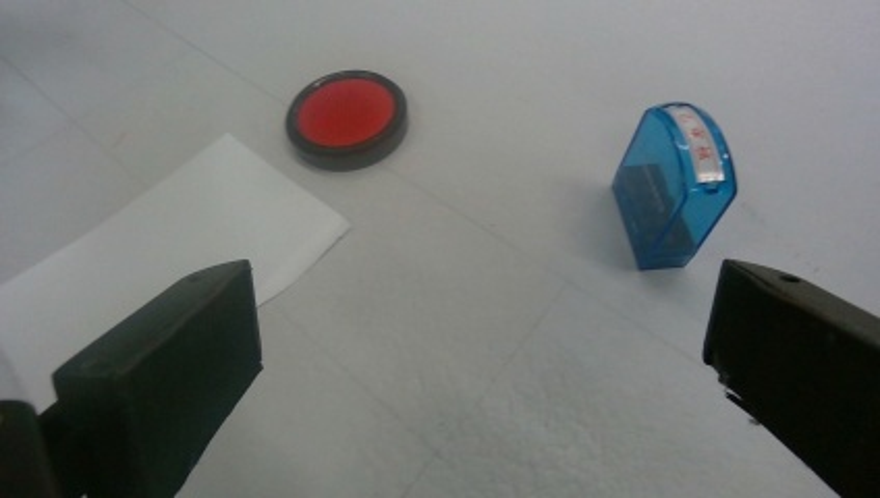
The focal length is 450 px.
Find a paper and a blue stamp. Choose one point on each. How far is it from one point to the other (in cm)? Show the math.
Paper: pixel (156, 250), depth: about 22.9 cm
Blue stamp: pixel (673, 181), depth: about 16.6 cm
Offset in the image plane: about 23.2 cm
Depth offset = 22.9 - 16.6 = 6.3 cm
Total distance = sqrt(offset in the image plane^2 + depth offset^2) = sqrt(23.2^2 + 6.3^2) = 24.0 cm
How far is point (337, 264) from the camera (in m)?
0.217
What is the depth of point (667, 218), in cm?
17.2
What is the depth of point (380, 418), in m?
0.179
